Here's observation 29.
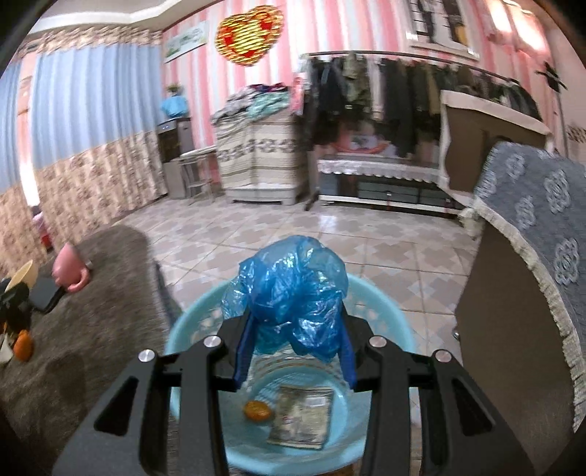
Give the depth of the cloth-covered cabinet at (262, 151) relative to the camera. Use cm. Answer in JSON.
{"result_cm": 179.9}

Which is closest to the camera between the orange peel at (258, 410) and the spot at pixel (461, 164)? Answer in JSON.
{"result": "orange peel at (258, 410)"}

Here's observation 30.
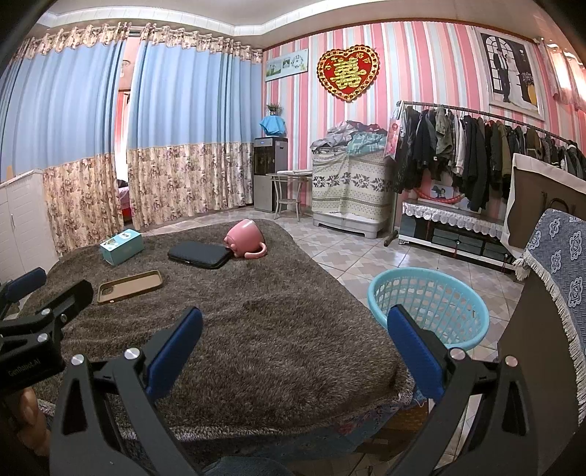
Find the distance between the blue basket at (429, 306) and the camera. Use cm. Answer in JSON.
{"result_cm": 44.8}

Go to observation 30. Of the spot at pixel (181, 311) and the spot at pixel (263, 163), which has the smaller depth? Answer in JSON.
{"result": "spot at pixel (181, 311)"}

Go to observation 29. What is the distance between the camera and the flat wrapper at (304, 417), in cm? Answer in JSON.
{"result_cm": 29.0}

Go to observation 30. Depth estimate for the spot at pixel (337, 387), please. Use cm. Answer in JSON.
{"result_cm": 21.2}

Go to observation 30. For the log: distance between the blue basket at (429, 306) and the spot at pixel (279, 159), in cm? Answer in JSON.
{"result_cm": 277.8}

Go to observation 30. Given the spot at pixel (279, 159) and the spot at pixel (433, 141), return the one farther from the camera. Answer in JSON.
{"result": "spot at pixel (279, 159)"}

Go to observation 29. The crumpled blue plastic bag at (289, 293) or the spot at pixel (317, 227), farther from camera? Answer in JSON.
{"result": "spot at pixel (317, 227)"}

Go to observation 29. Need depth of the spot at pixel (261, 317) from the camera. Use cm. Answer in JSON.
{"result_cm": 9.7}

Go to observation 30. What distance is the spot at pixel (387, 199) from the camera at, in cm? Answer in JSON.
{"result_cm": 203.6}

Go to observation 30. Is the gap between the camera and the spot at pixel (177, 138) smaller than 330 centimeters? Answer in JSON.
{"result": true}

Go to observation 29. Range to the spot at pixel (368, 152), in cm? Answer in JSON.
{"result_cm": 189.5}

